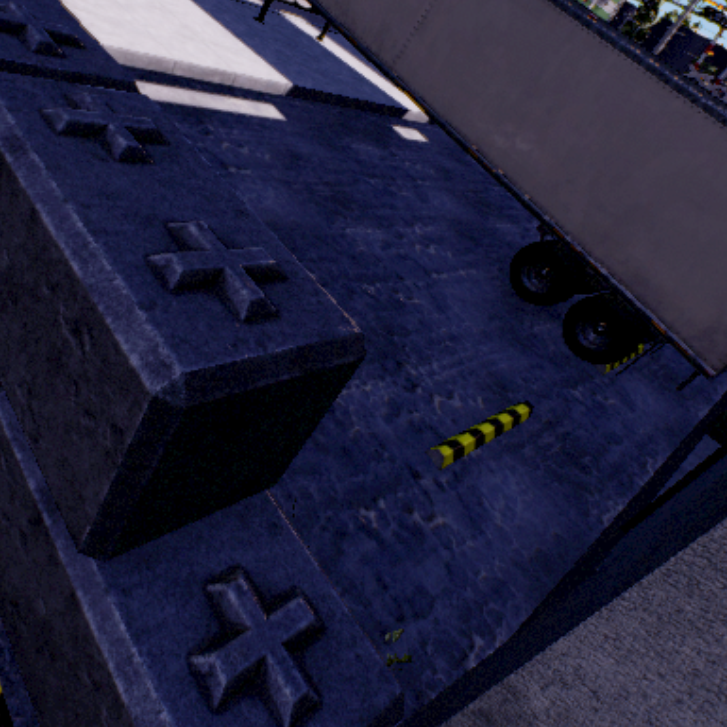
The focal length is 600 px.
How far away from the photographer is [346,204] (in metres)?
9.64

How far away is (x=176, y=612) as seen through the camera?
2328mm

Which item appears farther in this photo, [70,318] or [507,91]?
[507,91]

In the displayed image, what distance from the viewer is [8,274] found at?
88.9 inches

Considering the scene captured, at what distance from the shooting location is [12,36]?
8.87ft

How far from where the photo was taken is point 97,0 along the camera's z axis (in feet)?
29.3

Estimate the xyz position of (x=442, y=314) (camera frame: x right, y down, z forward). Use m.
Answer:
(1.11, -0.77, 8.88)

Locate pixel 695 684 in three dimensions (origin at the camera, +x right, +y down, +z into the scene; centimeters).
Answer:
(83, 80, 180)

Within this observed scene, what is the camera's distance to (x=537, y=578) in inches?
249

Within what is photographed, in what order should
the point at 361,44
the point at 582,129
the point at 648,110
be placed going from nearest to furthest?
the point at 648,110 < the point at 582,129 < the point at 361,44

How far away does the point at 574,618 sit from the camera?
211 centimetres

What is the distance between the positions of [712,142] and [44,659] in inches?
378

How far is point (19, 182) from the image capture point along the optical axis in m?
2.08

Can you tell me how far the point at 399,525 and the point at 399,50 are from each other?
920 cm

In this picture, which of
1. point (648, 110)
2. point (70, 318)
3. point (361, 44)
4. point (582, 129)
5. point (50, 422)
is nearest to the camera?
point (70, 318)

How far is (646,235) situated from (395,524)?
6.29 m

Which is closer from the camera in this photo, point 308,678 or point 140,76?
point 308,678

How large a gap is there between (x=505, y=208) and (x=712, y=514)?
13052 mm

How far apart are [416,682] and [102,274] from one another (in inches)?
161

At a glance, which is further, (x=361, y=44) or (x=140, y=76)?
(x=361, y=44)

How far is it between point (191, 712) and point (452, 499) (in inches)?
176

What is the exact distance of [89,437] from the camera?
201 centimetres

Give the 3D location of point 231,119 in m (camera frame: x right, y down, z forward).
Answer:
(-2.22, -4.11, 9.49)
